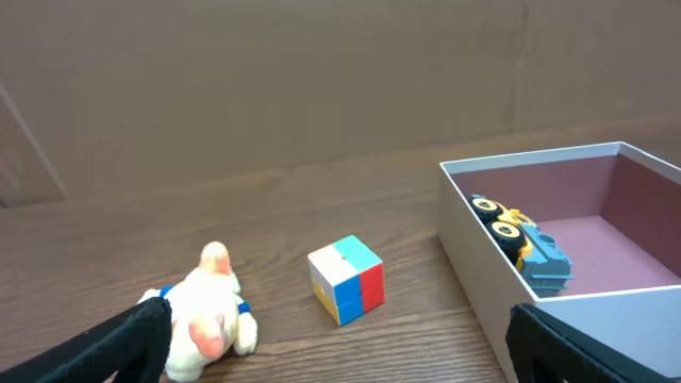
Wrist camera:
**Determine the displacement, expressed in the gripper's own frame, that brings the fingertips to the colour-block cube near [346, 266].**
right: 0.2 inches, down: 4.4 inches, forward: 6.4 inches

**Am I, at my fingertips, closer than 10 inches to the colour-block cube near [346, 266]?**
yes

